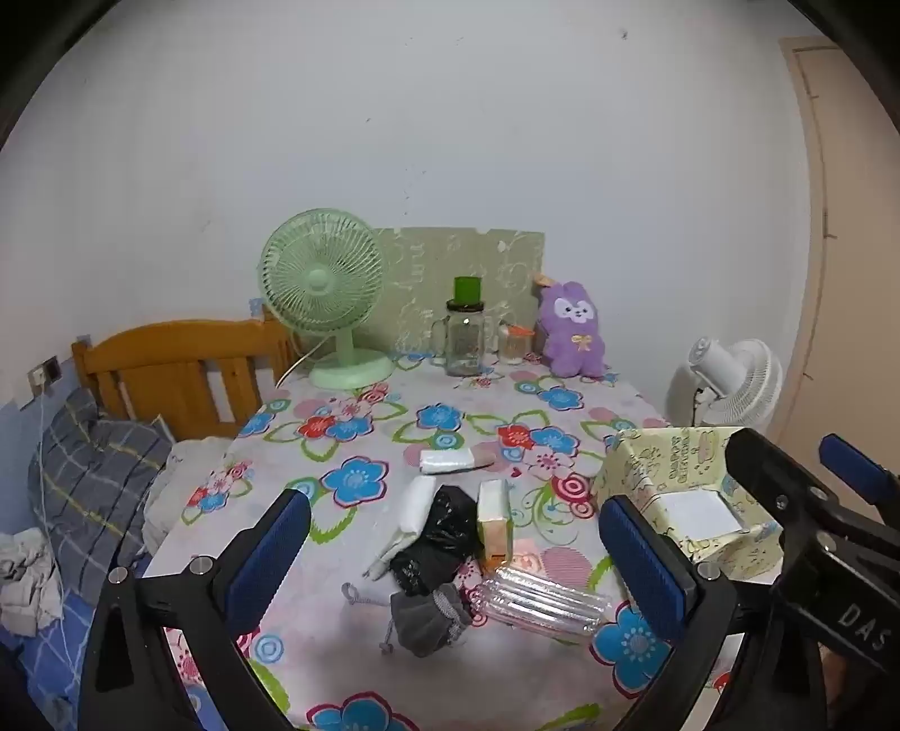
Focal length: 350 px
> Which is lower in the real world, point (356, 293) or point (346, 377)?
Point (346, 377)
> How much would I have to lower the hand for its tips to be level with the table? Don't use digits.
One hundred eighty-four millimetres
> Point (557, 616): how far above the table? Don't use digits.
Twenty-two millimetres
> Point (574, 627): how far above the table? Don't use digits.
Seventeen millimetres
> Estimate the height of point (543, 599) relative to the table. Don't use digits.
Twenty-seven millimetres
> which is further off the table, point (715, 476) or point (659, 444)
Point (659, 444)
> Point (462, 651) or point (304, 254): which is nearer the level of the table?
Point (462, 651)
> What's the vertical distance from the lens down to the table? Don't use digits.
Two hundred seventy-three millimetres
